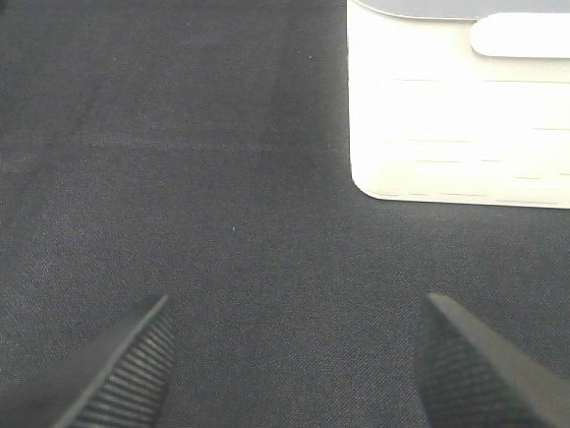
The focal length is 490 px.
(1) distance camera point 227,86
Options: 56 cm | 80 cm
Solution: 56 cm
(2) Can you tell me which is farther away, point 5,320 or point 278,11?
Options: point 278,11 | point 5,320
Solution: point 278,11
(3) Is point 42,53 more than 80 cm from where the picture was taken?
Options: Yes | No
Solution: No
